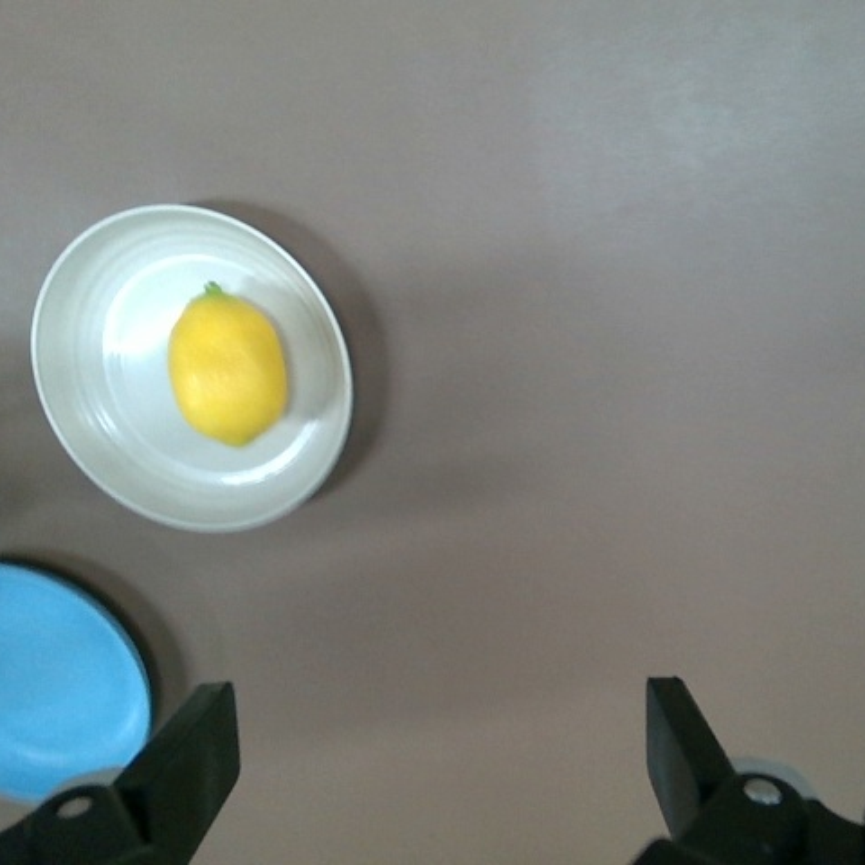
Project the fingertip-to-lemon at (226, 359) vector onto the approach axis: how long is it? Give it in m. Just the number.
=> 0.217
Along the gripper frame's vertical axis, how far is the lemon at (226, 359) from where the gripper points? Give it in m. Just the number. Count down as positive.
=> -0.076
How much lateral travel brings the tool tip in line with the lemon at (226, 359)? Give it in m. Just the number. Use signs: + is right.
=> -0.127
